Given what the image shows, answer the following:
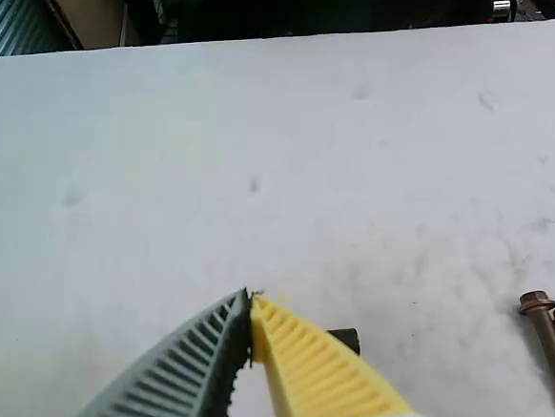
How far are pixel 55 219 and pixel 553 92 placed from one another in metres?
0.396

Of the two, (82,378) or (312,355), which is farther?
(82,378)

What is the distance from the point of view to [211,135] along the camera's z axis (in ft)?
1.165

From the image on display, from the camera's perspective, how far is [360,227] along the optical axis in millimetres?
289

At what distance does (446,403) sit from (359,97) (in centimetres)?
23.9

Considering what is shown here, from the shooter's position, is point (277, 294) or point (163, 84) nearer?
point (277, 294)

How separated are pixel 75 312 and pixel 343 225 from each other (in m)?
0.183

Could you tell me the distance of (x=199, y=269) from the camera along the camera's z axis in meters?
0.284

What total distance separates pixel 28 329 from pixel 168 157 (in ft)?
0.507

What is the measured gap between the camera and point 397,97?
1.167 ft

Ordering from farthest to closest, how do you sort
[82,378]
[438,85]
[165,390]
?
[438,85], [82,378], [165,390]

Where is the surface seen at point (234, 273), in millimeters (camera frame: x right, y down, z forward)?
(-28, 42, 278)

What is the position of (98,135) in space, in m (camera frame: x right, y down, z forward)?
(-0.153, -0.062, 0.369)

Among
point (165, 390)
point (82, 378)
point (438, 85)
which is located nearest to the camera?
point (165, 390)

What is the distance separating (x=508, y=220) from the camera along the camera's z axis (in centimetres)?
27.9

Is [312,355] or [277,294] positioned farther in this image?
[277,294]

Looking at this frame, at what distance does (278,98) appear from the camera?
1.219 feet

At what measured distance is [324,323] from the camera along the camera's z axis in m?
0.253

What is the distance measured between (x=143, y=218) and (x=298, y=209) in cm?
11.3

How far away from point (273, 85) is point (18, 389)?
0.292 meters

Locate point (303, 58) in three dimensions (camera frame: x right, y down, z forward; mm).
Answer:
(24, -139, 400)

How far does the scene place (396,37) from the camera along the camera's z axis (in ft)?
1.323

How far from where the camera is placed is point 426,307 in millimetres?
253
